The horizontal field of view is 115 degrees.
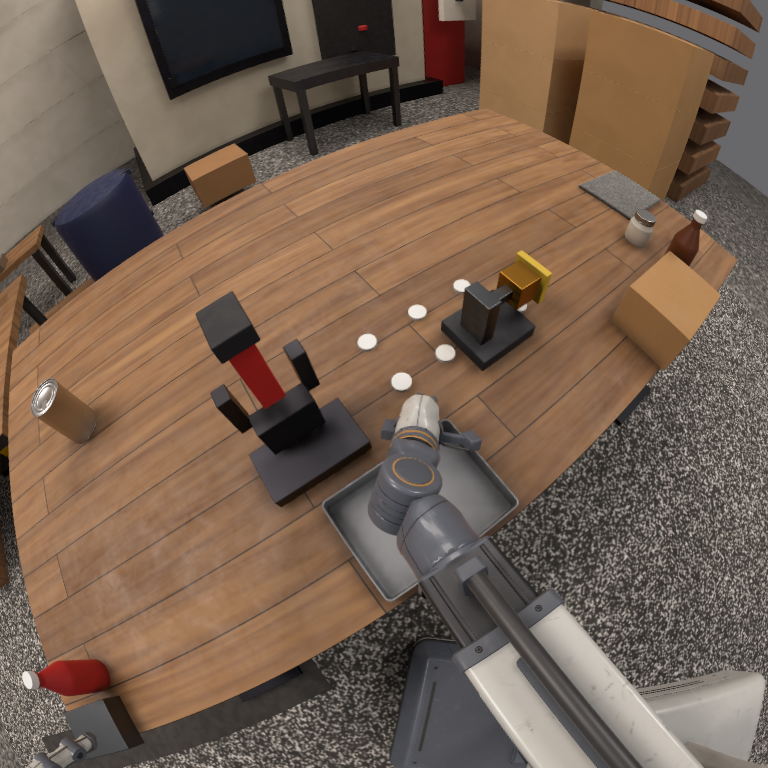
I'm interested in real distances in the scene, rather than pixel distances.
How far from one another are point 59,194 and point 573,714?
608.6 cm

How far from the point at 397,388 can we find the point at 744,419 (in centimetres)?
202.5

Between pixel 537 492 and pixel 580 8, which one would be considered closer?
pixel 537 492

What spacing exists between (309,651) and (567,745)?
42.6 cm

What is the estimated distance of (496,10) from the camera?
1787 mm

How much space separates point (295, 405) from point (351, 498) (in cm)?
17.0

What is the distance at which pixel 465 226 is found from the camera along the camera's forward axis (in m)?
0.89

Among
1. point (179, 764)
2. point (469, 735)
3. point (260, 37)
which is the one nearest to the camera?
point (469, 735)

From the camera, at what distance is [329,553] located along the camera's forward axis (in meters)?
0.54

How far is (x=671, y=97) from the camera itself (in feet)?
4.36

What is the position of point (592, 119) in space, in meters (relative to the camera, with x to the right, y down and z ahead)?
(1.431, -1.816, 1.908)

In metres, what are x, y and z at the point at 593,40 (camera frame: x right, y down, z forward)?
(1.327, -2.175, 1.454)

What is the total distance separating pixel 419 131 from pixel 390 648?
6.184ft

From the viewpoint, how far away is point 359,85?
317.2 centimetres

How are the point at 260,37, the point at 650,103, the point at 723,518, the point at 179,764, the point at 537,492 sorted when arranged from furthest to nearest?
1. the point at 260,37
2. the point at 650,103
3. the point at 723,518
4. the point at 179,764
5. the point at 537,492

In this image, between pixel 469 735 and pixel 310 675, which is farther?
pixel 310 675

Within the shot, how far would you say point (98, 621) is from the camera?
47.4 cm

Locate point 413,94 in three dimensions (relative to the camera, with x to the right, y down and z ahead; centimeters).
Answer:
(33.1, -324.9, 343.0)

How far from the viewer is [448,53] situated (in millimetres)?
3382

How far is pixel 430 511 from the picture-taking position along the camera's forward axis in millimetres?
320

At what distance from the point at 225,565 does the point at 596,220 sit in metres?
1.19

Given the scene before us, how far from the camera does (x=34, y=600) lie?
480 mm

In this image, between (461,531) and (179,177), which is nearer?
(461,531)
